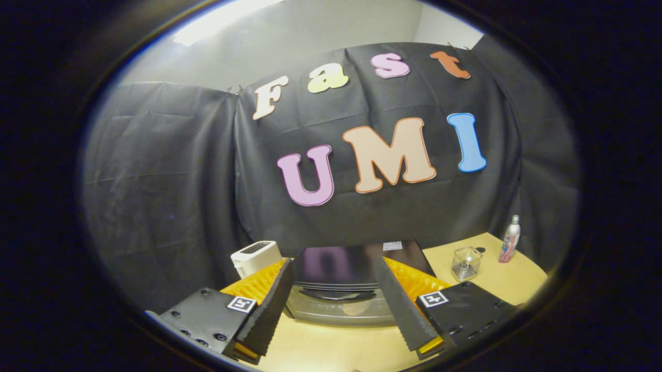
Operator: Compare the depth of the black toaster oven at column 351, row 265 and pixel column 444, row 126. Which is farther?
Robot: pixel column 444, row 126
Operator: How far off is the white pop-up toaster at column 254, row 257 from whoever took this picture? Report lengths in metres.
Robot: 0.532
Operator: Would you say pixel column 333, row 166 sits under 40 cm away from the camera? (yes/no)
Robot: no
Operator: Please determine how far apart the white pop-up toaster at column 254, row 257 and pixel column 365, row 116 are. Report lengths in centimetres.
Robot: 79.8
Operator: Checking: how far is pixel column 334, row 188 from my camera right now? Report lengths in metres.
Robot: 0.754
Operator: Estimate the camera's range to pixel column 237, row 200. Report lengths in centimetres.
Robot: 89.6
